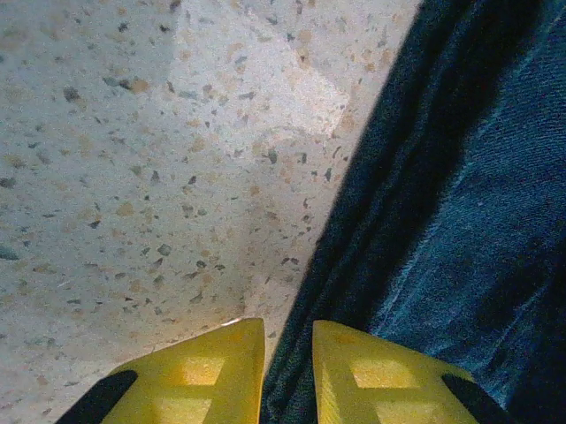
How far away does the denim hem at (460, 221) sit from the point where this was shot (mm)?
109 mm
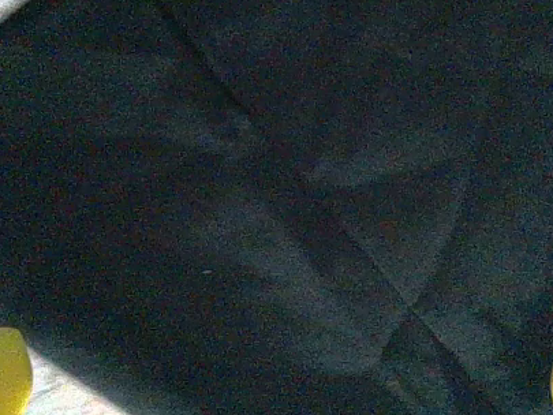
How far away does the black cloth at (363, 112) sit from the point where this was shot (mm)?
227 mm
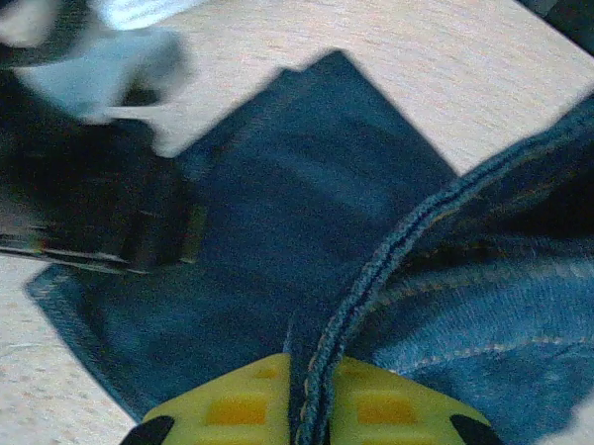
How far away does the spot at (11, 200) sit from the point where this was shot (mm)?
140 mm
